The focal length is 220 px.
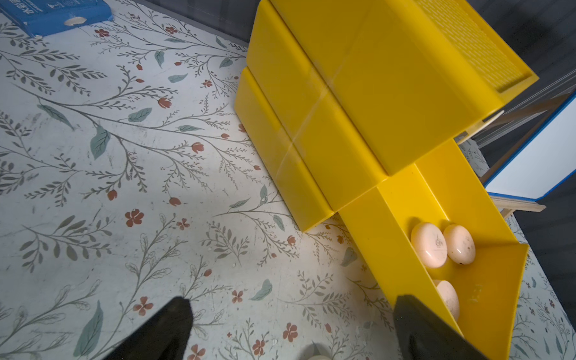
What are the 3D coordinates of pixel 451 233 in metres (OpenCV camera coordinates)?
(0.216, 0.067, 0.280)

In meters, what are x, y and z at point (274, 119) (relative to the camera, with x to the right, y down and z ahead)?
(-0.016, -0.065, 0.253)

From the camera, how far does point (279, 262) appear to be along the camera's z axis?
257mm

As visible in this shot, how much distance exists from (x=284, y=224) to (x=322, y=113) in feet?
0.481

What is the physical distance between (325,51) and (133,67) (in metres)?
0.271

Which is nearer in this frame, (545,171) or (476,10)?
(545,171)

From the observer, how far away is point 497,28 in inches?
17.50

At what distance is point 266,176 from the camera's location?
305 mm

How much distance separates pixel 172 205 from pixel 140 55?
219mm

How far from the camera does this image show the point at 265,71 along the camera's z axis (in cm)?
23.8

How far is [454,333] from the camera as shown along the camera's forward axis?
0.069 meters

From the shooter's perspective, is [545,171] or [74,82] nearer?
[74,82]

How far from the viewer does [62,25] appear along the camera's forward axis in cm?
27.5

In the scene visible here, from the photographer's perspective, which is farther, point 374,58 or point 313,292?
point 313,292

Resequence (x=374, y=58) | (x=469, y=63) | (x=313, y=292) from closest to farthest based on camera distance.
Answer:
(x=469, y=63) < (x=374, y=58) < (x=313, y=292)

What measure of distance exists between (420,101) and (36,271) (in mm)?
310

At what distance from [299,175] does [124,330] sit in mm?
204

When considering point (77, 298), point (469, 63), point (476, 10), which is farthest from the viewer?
point (476, 10)

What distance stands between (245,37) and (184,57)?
16.0 cm

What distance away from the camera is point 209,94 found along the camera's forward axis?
32.7 centimetres

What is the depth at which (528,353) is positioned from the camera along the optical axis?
35.5cm

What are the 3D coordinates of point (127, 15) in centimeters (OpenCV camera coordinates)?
(-24.0, -23.1, 33.2)

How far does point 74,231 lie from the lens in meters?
0.197
